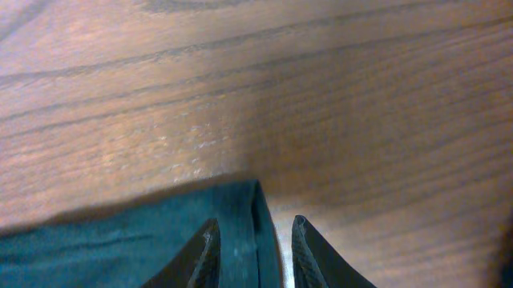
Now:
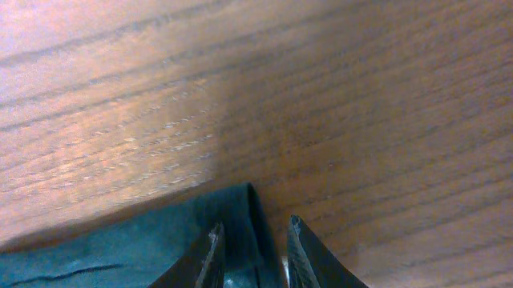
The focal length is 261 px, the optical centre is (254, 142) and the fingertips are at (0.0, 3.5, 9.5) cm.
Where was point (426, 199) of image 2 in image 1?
[384, 190]
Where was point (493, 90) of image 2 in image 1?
[432, 115]
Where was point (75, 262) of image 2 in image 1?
[116, 232]
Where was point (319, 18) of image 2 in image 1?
[311, 56]
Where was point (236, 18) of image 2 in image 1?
[249, 51]
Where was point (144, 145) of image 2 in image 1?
[173, 142]
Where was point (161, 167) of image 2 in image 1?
[185, 160]
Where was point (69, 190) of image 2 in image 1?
[109, 175]
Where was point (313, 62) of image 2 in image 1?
[305, 88]
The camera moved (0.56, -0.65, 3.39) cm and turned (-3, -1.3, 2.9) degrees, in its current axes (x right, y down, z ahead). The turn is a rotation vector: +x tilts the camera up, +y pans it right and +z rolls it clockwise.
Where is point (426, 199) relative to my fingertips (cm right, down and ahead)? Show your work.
In image 1: (384, 190)
Lens distortion: small
With the camera's turn undone = (384, 190) rotated by (3, 1.3, -2.9) degrees = (392, 170)
Shift in x = 392 - 426 = -34 px
Pixels from centre = 392 - 254 = 138 px
Depth = (focal length · move right - pixels from centre · move ahead) / shift = (261 · 0.56 - 138 · 3.39) / (-34) = (146.16 - 467.82) / (-34) = -321.66 / (-34) = 9.5 cm
Right of the camera = (x - centre x) · depth / focal length = (426 - 254) · 9.5 / 261 = 6.3 cm
Down from the camera = (y - centre y) · depth / focal length = (199 - 142) · 9.5 / 261 = 2.1 cm
Offset = (right, down, depth) - fingertips = (6.3, 2.1, 9.5) - (0.0, 3.5, 9.5) = (6.3, -1.4, 0.0) cm
Between the fingers? no
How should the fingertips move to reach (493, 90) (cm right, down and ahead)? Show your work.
In image 1: (432, 115)
Lens distortion: small
With the camera's turn undone = (432, 115) rotated by (3, 1.3, -2.9) degrees = (440, 91)
Shift in x = 440 - 493 = -53 px
Pixels from centre = 440 - 254 = 186 px
Depth = (focal length · move right - pixels from centre · move ahead) / shift = (261 · 0.56 - 186 · 3.39) / (-53) = (146.16 - 630.54) / (-53) = -484.38 / (-53) = 9.1 cm
Right of the camera = (x - centre x) · depth / focal length = (493 - 254) · 9.1 / 261 = 8.3 cm
Down from the camera = (y - centre y) · depth / focal length = (90 - 142) · 9.1 / 261 = -1.8 cm
Offset = (right, down, depth) - fingertips = (8.3, -1.8, 9.1) - (0.0, 3.5, 9.5) = (8.3, -5.3, -0.4) cm
Between the fingers? no
